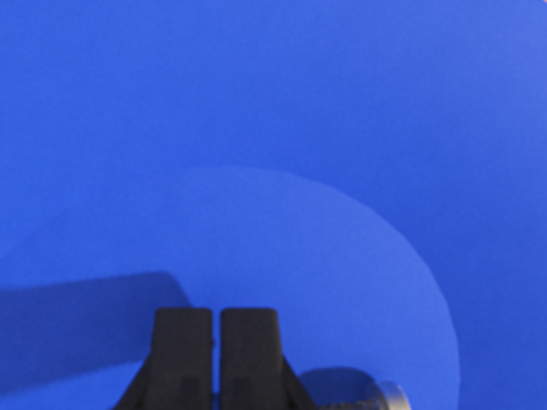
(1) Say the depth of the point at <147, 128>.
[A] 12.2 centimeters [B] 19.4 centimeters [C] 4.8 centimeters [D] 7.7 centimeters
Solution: D
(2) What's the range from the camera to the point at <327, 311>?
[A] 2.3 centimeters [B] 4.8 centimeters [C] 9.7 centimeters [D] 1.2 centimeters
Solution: C
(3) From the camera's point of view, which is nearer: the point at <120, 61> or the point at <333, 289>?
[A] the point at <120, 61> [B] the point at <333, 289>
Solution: A
